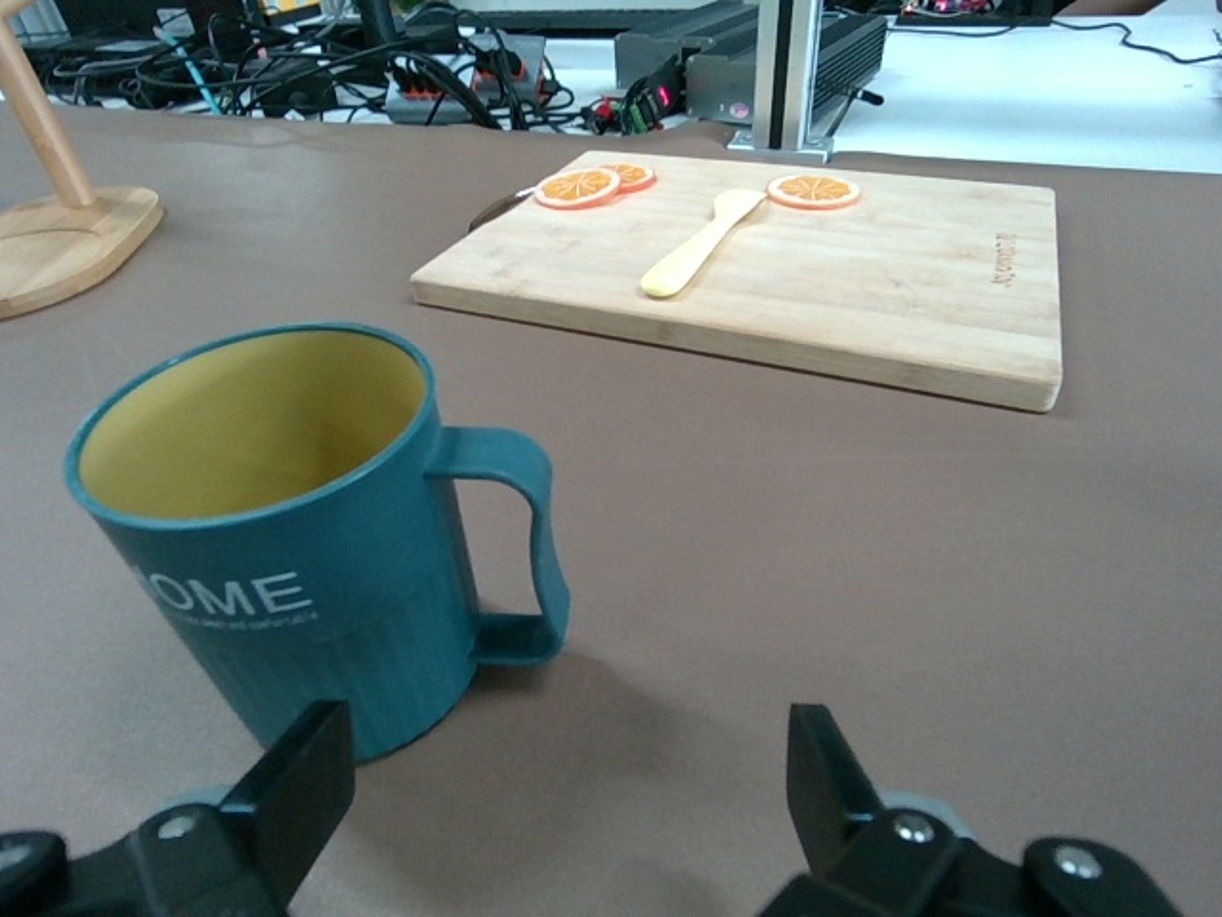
### The dark teal cup: how wide? In centimetres, please.
About 8.1 centimeters, judging by the image.

### real length of the dark teal cup? In centimetres, please.
That's around 11.8 centimeters.

### Which is the more faraway one, the dark teal cup or the bamboo cutting board?
Looks like the bamboo cutting board.

